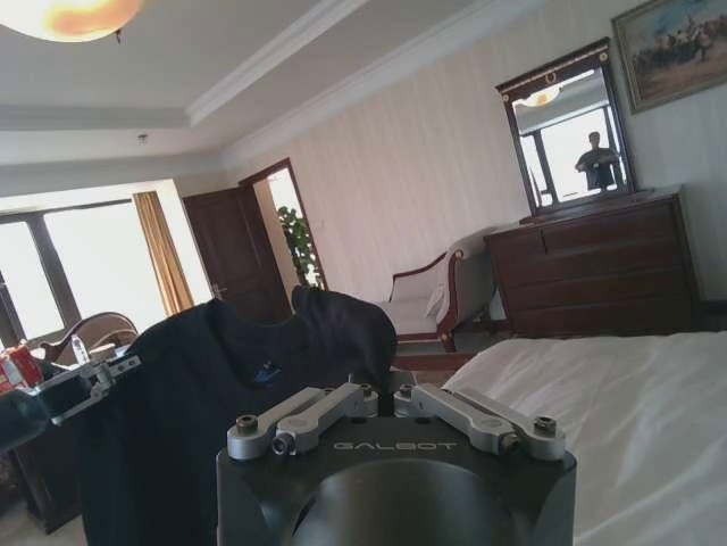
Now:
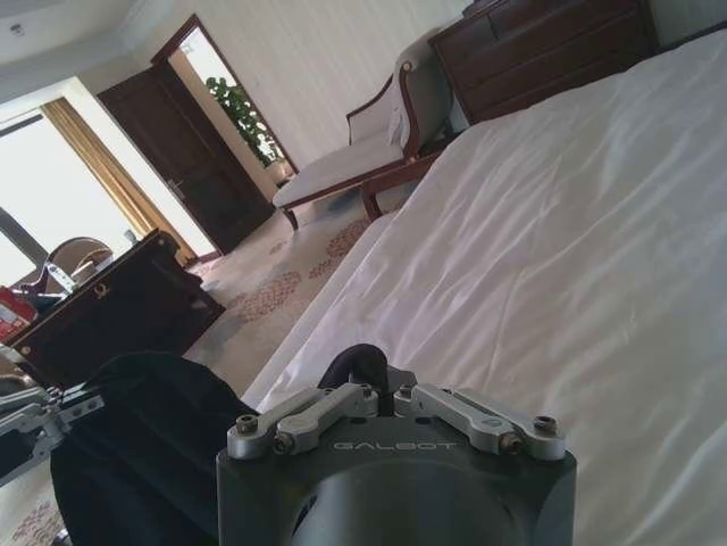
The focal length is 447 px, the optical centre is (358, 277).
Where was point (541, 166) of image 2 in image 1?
[565, 418]
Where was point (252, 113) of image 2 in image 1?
[309, 244]
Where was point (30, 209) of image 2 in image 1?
[83, 274]
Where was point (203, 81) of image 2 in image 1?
[277, 208]
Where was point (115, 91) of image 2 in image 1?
[199, 198]
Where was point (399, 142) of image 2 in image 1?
[435, 317]
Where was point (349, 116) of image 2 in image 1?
[395, 276]
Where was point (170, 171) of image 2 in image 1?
[219, 276]
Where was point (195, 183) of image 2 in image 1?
[237, 293]
